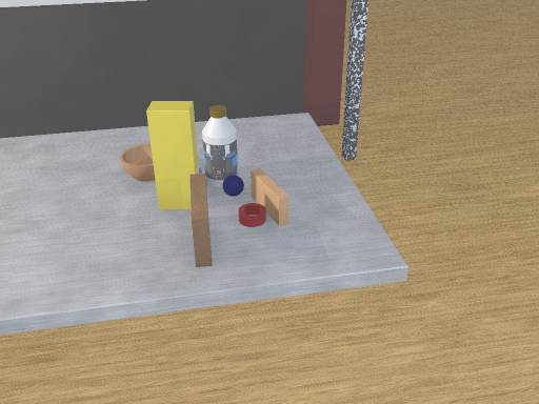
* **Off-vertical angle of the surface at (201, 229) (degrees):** 0
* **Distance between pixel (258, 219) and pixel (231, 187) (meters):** 0.102
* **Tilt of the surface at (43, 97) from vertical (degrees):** 0
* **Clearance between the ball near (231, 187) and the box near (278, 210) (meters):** 0.014
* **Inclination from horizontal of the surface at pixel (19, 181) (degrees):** 0
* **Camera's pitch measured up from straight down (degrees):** 59
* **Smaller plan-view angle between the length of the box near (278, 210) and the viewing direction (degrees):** 26
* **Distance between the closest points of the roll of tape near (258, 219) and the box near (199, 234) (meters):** 0.052
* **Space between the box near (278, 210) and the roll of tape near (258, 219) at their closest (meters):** 0.007
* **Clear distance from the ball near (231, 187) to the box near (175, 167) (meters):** 0.041
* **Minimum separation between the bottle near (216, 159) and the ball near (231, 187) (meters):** 0.015
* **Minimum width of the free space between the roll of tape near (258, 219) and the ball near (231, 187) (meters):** 0.048
